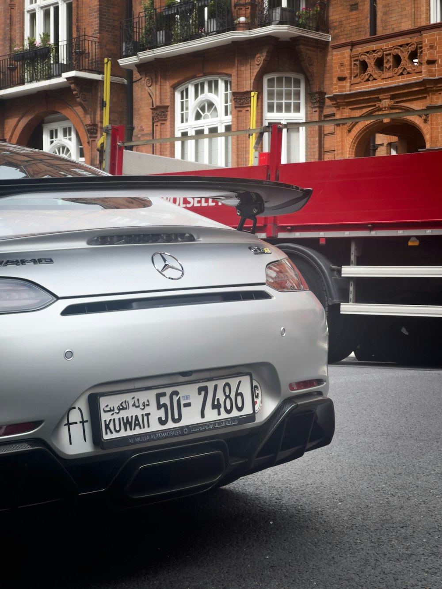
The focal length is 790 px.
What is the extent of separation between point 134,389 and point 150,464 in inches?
9.4

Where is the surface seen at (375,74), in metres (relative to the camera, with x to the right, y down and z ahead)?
(3.55, -5.06, 18.22)

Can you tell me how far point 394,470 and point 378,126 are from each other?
1572cm

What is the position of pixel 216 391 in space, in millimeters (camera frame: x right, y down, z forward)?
(-14, 324, 2639)

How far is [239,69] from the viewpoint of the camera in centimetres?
2130

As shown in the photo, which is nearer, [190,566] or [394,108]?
[190,566]

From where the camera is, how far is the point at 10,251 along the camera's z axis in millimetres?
2424

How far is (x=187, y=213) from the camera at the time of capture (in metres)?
3.53

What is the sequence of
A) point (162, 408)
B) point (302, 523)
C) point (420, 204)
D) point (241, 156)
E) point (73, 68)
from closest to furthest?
point (162, 408) → point (302, 523) → point (420, 204) → point (241, 156) → point (73, 68)

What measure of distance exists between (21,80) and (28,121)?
1.43 metres

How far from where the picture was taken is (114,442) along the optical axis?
2.42 meters

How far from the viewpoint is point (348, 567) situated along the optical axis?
271cm

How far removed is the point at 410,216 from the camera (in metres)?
7.12

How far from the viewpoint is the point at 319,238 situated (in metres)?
7.79

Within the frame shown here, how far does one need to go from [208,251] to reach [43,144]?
27124 mm

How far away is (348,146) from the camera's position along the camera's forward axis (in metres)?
18.7

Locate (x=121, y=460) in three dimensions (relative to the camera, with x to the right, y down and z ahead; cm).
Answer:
(-30, 51, 243)

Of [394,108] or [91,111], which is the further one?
[91,111]

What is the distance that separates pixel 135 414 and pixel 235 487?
1399 millimetres

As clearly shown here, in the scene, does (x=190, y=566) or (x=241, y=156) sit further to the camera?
(x=241, y=156)

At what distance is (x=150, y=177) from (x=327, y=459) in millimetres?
2155

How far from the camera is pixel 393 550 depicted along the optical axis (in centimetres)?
287

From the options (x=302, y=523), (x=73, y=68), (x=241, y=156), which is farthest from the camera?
(x=73, y=68)
